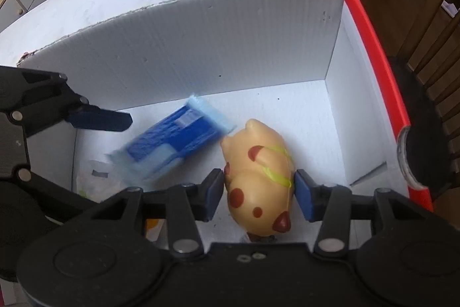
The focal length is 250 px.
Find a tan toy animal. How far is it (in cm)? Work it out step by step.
Pixel: (258, 169)
Edges: (253, 119), (266, 236)
Apparent size = √((266 − 253)² + (236 − 119)²) = 118 px
True size ≈ 6.7 cm
Depth = focal length × true size / apparent size = 250 × 6.7 / 118 = 14.2 cm
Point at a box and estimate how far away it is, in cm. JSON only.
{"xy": [218, 21], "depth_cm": 15.0}
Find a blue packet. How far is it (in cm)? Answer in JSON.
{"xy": [196, 125], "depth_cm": 19.3}
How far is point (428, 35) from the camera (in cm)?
118.8
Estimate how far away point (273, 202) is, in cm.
12.2
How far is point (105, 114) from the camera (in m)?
0.16
